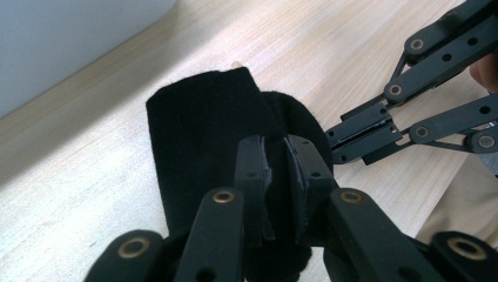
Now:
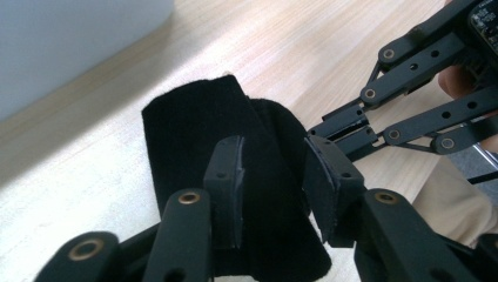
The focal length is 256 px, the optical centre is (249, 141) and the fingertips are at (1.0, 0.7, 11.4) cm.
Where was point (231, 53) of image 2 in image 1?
[241, 42]
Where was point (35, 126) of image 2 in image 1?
[38, 121]
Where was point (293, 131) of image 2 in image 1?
[306, 126]
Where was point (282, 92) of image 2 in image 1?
[295, 83]
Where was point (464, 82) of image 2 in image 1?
out of view
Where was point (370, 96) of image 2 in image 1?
[395, 93]
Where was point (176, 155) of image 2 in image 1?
[182, 151]
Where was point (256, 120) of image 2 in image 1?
[269, 114]
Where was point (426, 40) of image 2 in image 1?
[462, 26]
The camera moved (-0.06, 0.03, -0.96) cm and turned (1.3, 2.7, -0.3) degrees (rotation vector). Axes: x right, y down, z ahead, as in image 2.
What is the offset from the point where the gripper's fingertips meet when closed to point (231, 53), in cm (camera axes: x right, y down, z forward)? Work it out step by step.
In image 1: (241, 42)
Lens distortion: small
With the camera's turn undone = (241, 42) rotated by (-1.3, -2.7, 0.3) degrees = (230, 48)
Disparity in y = 48 - 53 = -5 px, too small to triangulate
Depth by eye ~ 17.2 cm
Right of the camera = (x - centre x) * depth / focal length = (231 - 249) * 17.2 / 256 = -1.2 cm
Down from the camera = (y - centre y) * depth / focal length = (53 - 141) * 17.2 / 256 = -5.9 cm
From the fingertips = (right, down, depth) - fingertips = (-1.2, -5.9, 17.2) - (1.0, 0.7, 11.4) = (-2.2, -6.6, 5.8) cm
Between the fingers? no
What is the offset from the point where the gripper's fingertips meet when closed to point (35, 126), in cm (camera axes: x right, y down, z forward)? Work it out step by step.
In image 1: (38, 121)
Lens distortion: small
With the camera's turn undone = (38, 121) rotated by (-1.3, -2.7, 0.3) degrees = (17, 125)
Disparity in x = 17 - 35 = -18 px
Pixels from centre = 17 - 249 = -232 px
Depth = (focal length * move right - pixels from centre * move ahead) / disparity = (256 * (-0.06) - (-232) * (-0.96)) / (-18) = (-15.36 - 222.72) / (-18) = -238.08 / (-18) = 13.2 cm
Right of the camera = (x - centre x) * depth / focal length = (35 - 249) * 13.2 / 256 = -11.0 cm
Down from the camera = (y - centre y) * depth / focal length = (126 - 141) * 13.2 / 256 = -0.8 cm
From the fingertips = (right, down, depth) - fingertips = (-11.0, -0.8, 13.2) - (1.0, 0.7, 11.4) = (-12.0, -1.5, 1.8) cm
Between the fingers? no
